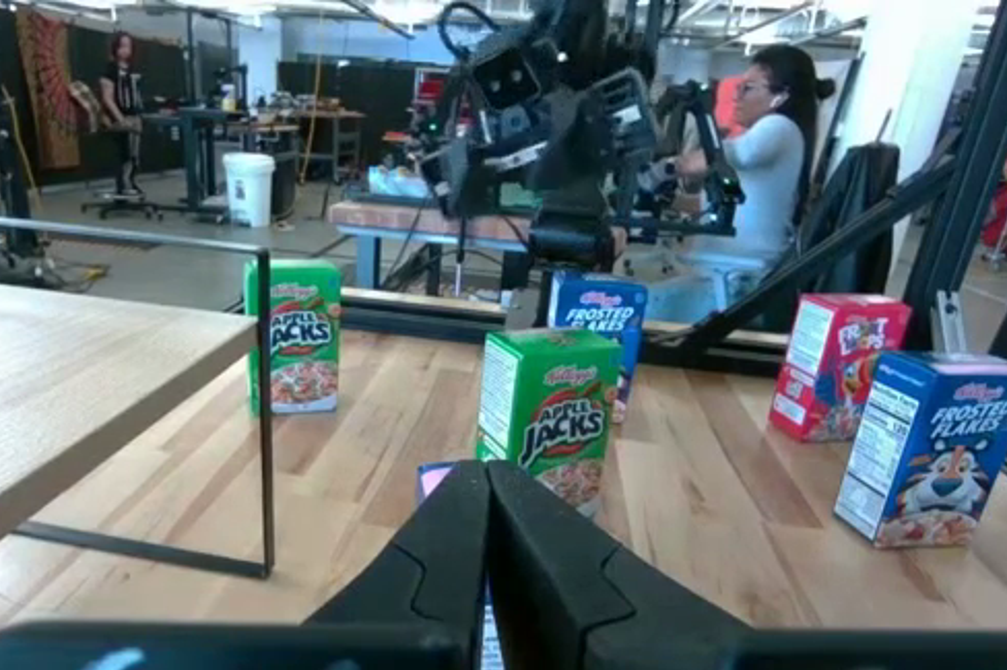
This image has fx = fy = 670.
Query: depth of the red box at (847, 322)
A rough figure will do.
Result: 54 centimetres.
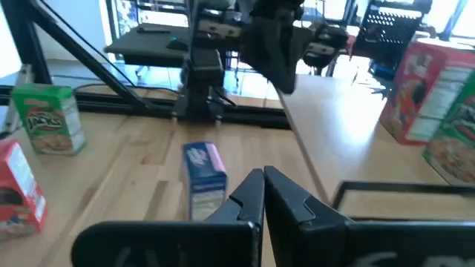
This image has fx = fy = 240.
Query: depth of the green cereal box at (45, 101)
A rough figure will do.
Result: 39 centimetres.
